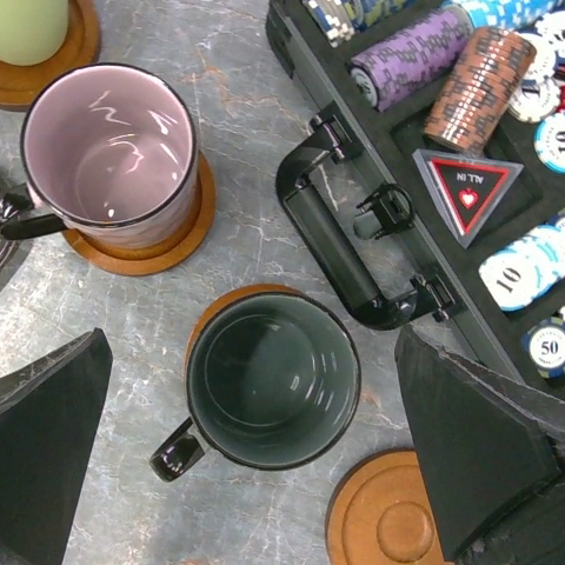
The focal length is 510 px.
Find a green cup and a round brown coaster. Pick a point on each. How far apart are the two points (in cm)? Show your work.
Green cup: at (272, 365), depth ≈ 34.1 cm
Round brown coaster: at (123, 261), depth ≈ 34.0 cm
Difference across the image ≈ 12.1 cm
Depth difference = 34.1 − 34.0 = 0.1 cm
Straight-line distance = √(difference across the image² + depth difference²) = √(12.1² + 0.1²) = 12.1 cm
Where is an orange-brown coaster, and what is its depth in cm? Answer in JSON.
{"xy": [5, 85], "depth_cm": 34.5}
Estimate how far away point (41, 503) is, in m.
0.102
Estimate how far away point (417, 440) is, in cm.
13.3
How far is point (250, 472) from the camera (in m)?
0.346
